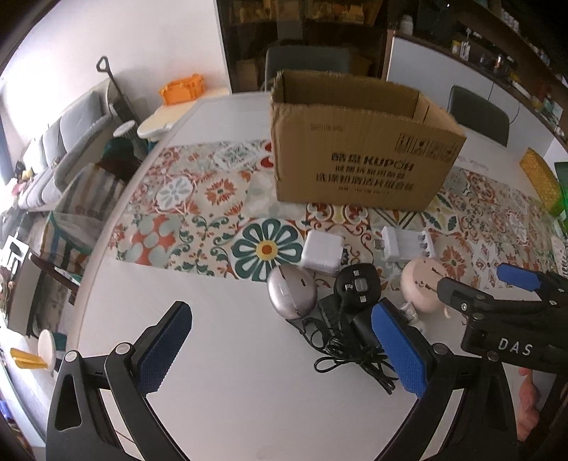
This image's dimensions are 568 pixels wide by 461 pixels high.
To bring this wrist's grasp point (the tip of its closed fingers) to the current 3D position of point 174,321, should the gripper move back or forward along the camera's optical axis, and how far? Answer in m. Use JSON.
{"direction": "back", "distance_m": 0.045}

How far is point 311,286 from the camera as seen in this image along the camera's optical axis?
221 mm

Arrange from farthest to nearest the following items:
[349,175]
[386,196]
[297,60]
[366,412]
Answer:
[297,60], [386,196], [349,175], [366,412]

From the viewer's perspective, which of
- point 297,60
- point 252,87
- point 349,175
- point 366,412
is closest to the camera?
point 366,412

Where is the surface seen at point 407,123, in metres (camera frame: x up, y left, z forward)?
(0.118, -0.125, 0.169)

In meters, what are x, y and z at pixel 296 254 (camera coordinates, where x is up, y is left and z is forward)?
(-0.017, -0.019, 0.269)

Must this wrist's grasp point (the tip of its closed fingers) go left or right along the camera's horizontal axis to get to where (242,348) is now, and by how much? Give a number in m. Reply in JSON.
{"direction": "left", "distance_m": 0.043}

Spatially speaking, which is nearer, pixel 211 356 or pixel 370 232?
pixel 211 356

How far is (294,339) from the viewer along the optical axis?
217 millimetres

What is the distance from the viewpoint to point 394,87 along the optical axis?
9.38 inches

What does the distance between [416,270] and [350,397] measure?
6.22 inches

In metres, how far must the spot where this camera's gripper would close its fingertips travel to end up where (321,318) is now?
0.103

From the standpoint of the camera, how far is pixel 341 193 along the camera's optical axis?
27.7 cm

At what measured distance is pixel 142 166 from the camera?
393mm

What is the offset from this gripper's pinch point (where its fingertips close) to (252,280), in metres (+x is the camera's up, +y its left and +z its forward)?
(-0.012, 0.034, 0.124)

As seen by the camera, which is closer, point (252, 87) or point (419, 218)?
point (419, 218)

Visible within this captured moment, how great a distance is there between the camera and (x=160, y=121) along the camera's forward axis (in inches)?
41.64

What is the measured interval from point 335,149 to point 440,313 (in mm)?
240

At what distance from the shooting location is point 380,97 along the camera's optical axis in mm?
259

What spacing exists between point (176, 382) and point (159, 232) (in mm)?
217

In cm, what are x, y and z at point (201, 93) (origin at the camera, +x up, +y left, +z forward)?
(105.2, 56.8, 121.3)

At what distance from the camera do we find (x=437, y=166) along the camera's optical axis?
0.205 meters

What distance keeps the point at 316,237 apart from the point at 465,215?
11.64 inches

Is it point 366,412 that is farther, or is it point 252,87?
point 252,87

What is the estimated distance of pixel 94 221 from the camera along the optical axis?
0.343 meters

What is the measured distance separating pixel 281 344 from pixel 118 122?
2.052 m

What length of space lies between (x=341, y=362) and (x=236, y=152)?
38.0cm
